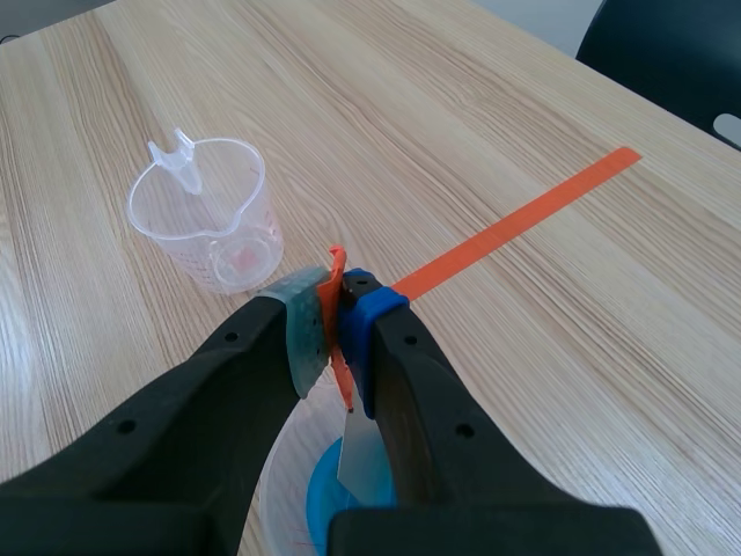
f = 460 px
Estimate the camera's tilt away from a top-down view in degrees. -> 33
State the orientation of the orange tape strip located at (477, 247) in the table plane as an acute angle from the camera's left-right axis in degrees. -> 31
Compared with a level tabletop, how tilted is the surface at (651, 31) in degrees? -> 75
